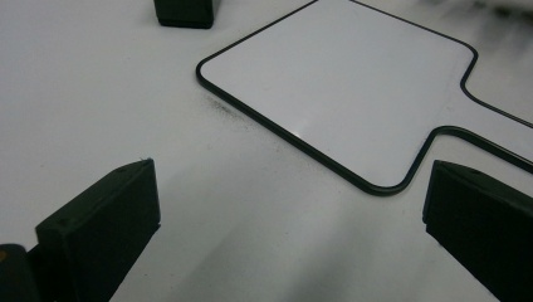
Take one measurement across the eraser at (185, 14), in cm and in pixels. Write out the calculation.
True span ~ 4.9 cm
Edges: (156, 14), (213, 14)
Span in pixels = 213 - 156 = 57 px
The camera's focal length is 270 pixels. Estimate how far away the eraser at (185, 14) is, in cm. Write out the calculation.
Depth = focal length * true span / span in pixels = 270 * 4.9 / 57 = 23.2 cm
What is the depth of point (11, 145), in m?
0.153
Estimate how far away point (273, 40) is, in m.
0.231
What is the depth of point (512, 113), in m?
0.198
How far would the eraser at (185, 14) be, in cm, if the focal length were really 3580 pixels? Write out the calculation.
Depth = focal length * true span / span in pixels = 3580 * 4.9 / 57 = 307.8 cm
